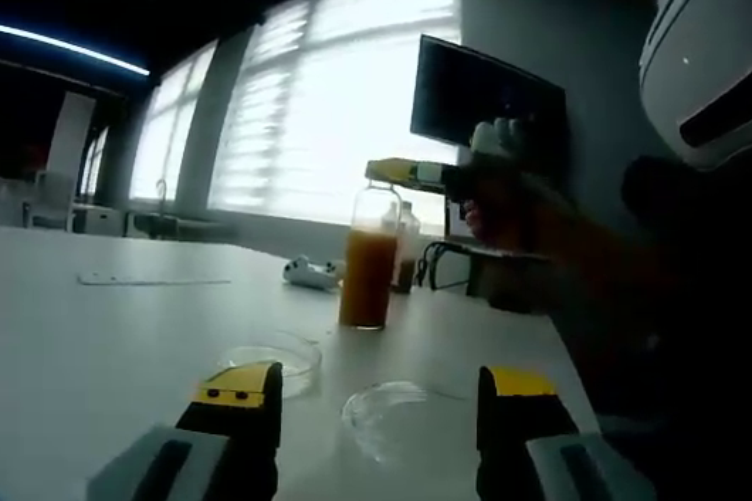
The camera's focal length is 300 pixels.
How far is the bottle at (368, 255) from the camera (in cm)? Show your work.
Physical span ≈ 6.5 cm
Edges: (347, 252), (395, 259)
Apparent span = sqrt((395 - 347)^2 + (259 - 252)^2) = 49 px
Depth = focal length * physical span / apparent span = 300 * 6.5 / 49 = 39.8 cm
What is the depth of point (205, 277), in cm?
53.3
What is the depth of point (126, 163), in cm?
328.5
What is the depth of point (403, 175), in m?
0.356
